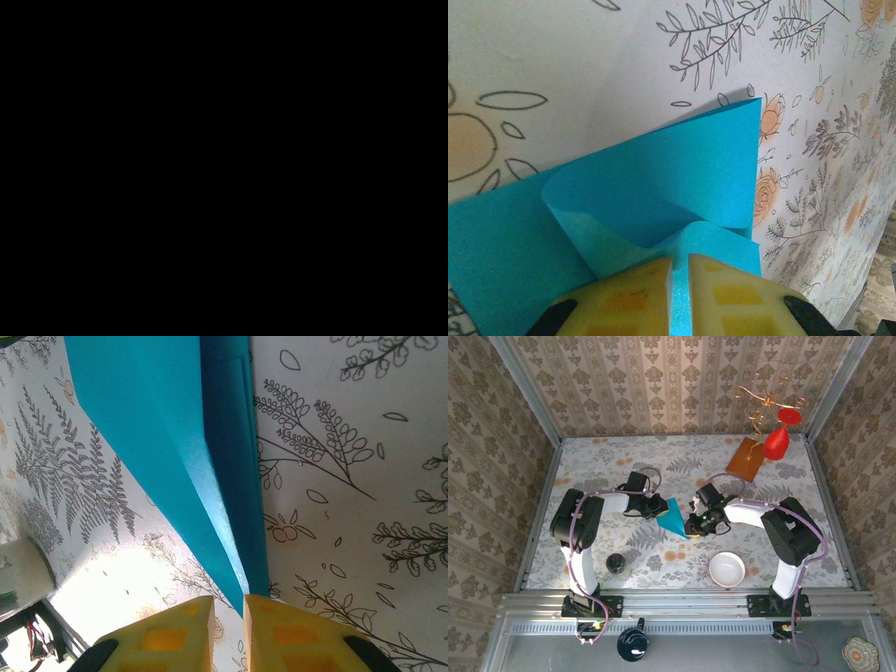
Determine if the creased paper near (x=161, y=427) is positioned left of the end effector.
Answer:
Yes
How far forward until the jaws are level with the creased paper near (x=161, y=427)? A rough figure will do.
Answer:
3 centimetres
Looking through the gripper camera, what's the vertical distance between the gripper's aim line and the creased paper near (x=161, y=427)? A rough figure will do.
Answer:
5 centimetres up
